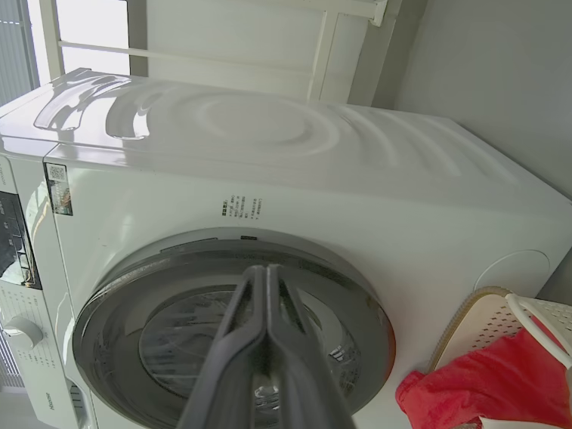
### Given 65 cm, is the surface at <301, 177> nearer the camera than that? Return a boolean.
True

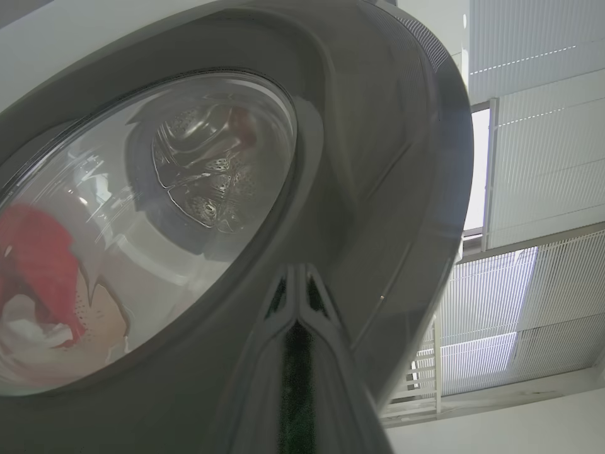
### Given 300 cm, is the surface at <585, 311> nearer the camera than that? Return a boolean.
True

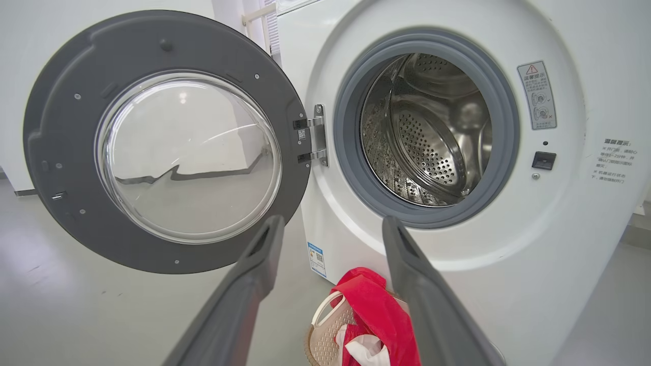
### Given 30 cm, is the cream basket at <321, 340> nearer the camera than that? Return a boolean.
False

